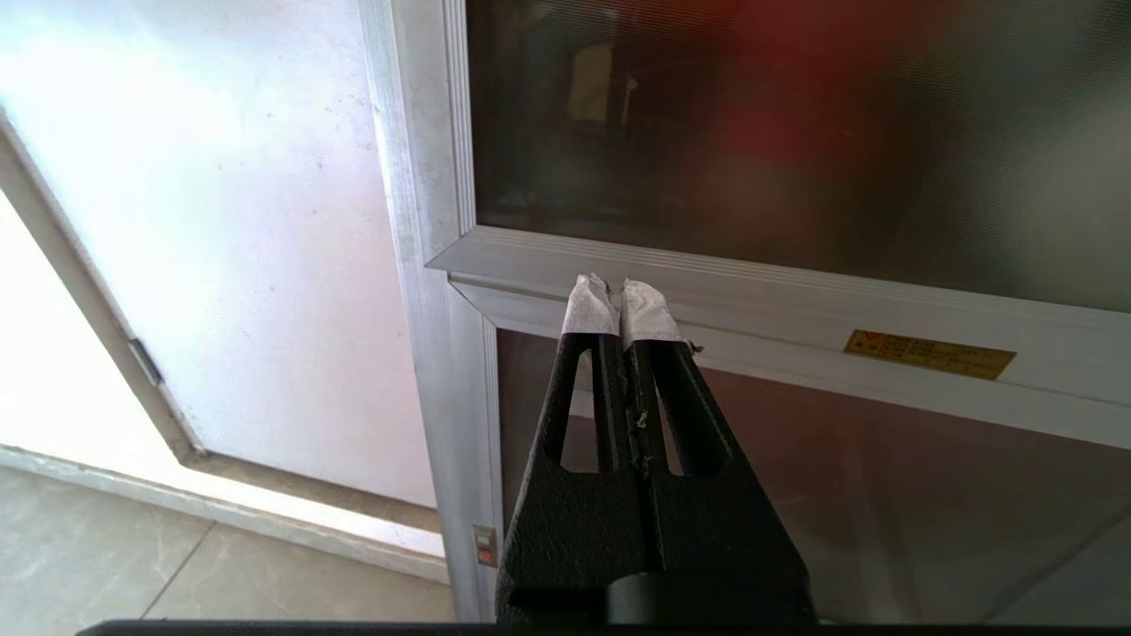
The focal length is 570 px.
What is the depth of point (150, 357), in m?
0.92
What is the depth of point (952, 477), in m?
0.38
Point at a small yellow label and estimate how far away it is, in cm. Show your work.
Position in the image: (928, 353)
Opposite edges: (846, 343), (1006, 367)
Size in pixels = √((1006 - 846)² + (367 - 343)²) = 162 px
Actual size ≈ 8.6 cm
Distance = focal length × actual size / size in pixels = 570 × 8.6 / 162 = 30.3 cm
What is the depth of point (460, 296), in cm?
37.6
